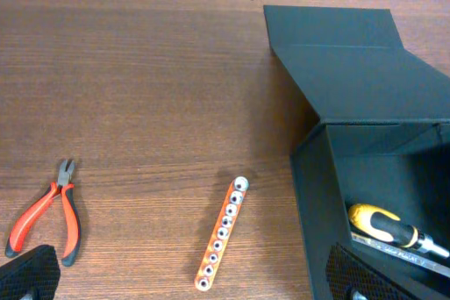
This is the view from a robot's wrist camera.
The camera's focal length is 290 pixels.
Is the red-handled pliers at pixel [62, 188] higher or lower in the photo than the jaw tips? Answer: Higher.
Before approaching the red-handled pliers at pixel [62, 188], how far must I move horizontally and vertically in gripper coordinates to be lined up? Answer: Left 137mm, down 85mm.
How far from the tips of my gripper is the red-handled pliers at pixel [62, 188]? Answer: 242mm.
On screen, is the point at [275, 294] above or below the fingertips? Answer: Below.
